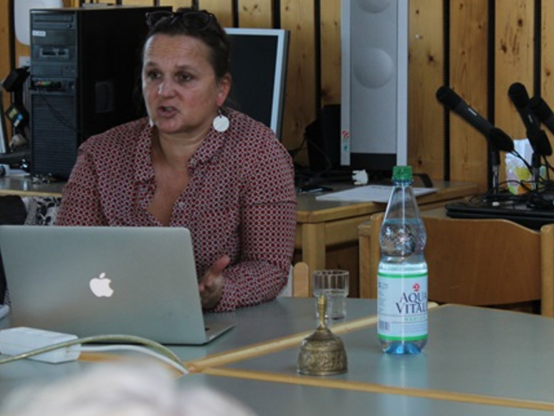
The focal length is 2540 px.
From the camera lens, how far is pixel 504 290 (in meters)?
5.67

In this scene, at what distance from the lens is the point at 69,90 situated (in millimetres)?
9096

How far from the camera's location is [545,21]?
861 cm

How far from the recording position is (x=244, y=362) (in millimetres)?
4306

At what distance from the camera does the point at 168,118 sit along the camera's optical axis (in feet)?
19.9

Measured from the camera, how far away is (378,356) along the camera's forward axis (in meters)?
4.36

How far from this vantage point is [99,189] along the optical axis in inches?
239

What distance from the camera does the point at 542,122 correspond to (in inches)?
300

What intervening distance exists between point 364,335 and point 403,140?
3.95 metres

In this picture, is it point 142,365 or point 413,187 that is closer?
point 142,365

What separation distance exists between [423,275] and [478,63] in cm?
482

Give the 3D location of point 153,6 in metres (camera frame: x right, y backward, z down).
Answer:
(-0.50, -10.24, -0.81)

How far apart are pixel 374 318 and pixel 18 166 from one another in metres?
4.99

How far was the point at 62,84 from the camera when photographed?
912 cm

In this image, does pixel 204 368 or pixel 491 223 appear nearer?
pixel 204 368

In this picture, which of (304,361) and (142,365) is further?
(304,361)

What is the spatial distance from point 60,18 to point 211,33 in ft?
9.46

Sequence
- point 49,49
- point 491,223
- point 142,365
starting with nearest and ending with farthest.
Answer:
1. point 142,365
2. point 491,223
3. point 49,49

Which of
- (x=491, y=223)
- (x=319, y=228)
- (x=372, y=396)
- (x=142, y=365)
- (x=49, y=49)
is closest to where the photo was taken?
(x=142, y=365)

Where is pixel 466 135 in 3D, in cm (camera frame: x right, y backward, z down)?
(68, -909, -26)

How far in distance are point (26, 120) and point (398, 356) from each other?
5.92m

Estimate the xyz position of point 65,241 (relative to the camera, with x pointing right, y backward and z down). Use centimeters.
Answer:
(-37, -439, 6)

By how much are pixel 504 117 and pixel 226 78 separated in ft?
8.77
